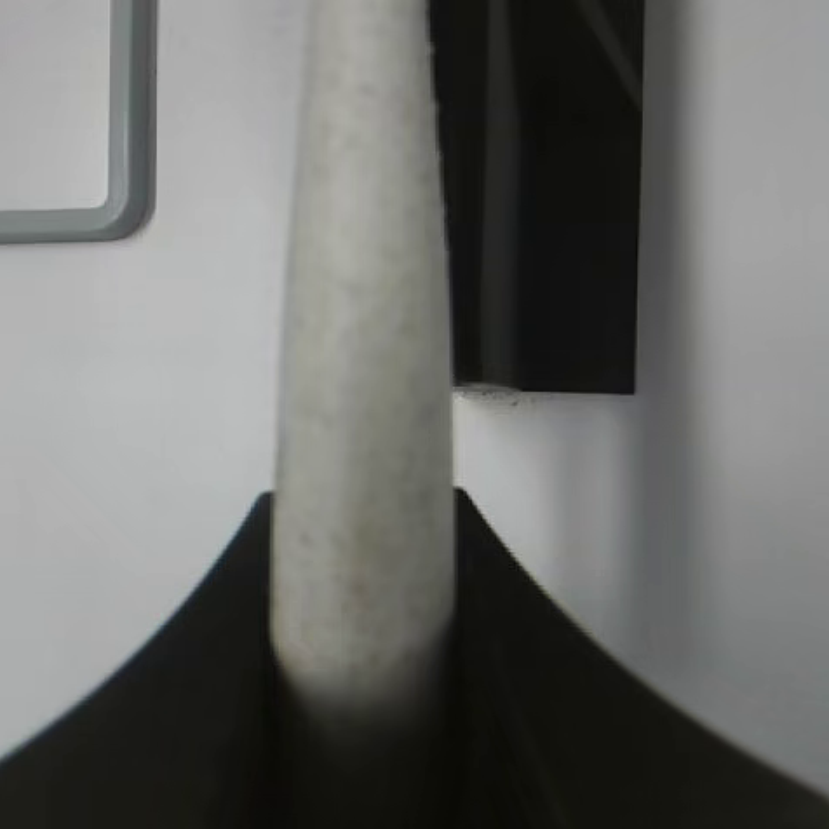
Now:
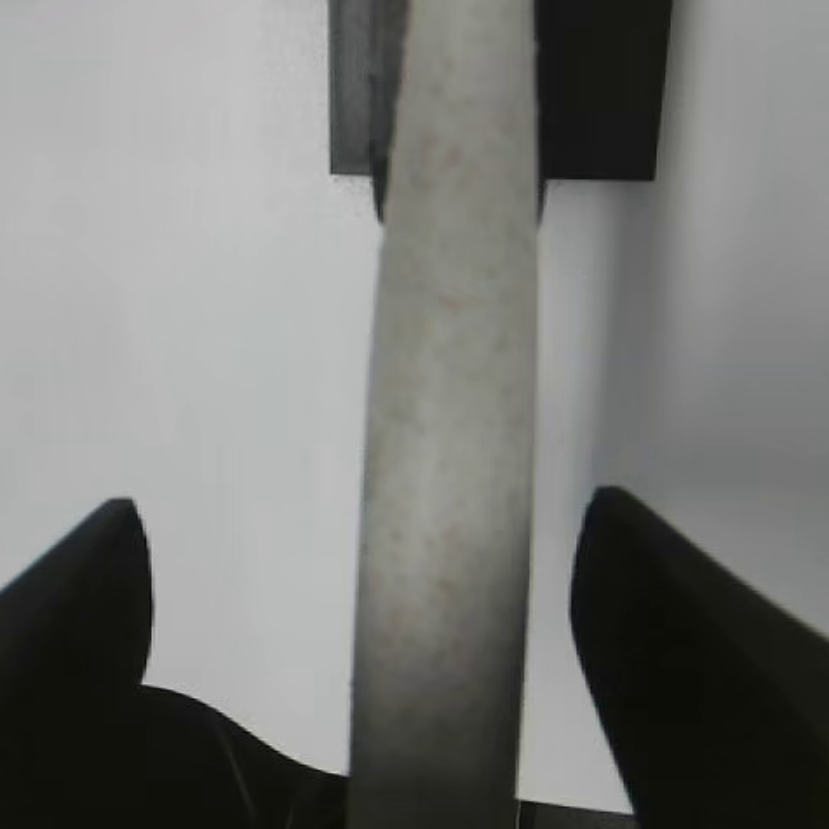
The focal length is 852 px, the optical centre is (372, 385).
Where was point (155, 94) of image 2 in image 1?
[189, 305]
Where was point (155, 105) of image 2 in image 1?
[189, 313]
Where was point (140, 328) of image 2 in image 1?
[161, 510]
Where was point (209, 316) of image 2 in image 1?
[225, 498]
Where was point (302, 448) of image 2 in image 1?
hidden
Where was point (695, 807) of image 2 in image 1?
on the gripper
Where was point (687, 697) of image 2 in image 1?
on the gripper
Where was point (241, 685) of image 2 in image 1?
out of view
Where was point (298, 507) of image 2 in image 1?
hidden
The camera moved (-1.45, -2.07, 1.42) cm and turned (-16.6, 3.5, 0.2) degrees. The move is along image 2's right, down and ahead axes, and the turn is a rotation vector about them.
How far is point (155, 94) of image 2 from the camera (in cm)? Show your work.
Same point in image 1: (189, 305)
Lens distortion: small
Without the rotation = (189, 305) rotated by (16.6, -3.5, -0.2) degrees = (117, 39)
Disparity in y = 39 - 94 = -55 px
Pixels from centre = 39 - 385 = -346 px
Depth = (focal length * move down - pixels from centre * move ahead) / disparity = (852 * (-2.07) - (-346) * 1.42) / (-55) = (-1763.64 - (-491.32)) / (-55) = -1272.32 / (-55) = 23.1 cm
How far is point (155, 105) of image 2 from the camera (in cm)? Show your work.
Same point in image 1: (189, 313)
Lens distortion: small
Without the rotation = (189, 313) rotated by (16.6, -3.5, -0.2) degrees = (118, 48)
Disparity in y = 48 - 105 = -57 px
Pixels from centre = 48 - 385 = -337 px
Depth = (focal length * move down - pixels from centre * move ahead) / disparity = (852 * (-2.07) - (-337) * 1.42) / (-57) = (-1763.64 - (-478.54)) / (-57) = -1285.1 / (-57) = 22.5 cm
